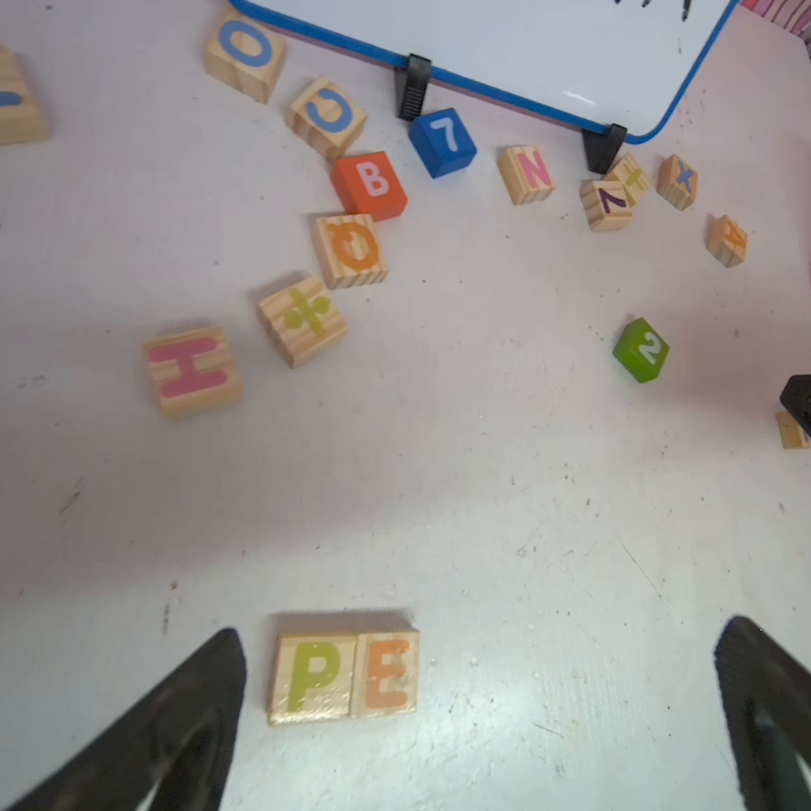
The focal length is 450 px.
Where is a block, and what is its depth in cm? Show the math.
Position in the image: (192, 364)
Opposite edges: (183, 333), (204, 408)
Apparent size = √((204 − 183)² + (408 − 333)²) = 78 px
Real size ≈ 3.0 cm
Depth = focal length × real size ÷ apparent size = 450 × 3.0 ÷ 78 = 17.3 cm
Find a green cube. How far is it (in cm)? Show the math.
Position in the image: (639, 350)
Opposite edges: (623, 331), (659, 370)
Apparent size = √((659 − 623)² + (370 − 331)²) = 53 px
Real size ≈ 3.5 cm
Depth = focal length × real size ÷ apparent size = 450 × 3.5 ÷ 53 = 29.7 cm
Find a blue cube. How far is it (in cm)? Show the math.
Position in the image: (440, 139)
Opposite edges: (419, 153), (465, 129)
Apparent size = √((465 − 419)² + (153 − 129)²) = 52 px
Real size ≈ 3.1 cm
Depth = focal length × real size ÷ apparent size = 450 × 3.1 ÷ 52 = 26.8 cm
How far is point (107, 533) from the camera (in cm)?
17.0
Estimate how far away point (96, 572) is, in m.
0.166
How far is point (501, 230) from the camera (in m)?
0.288
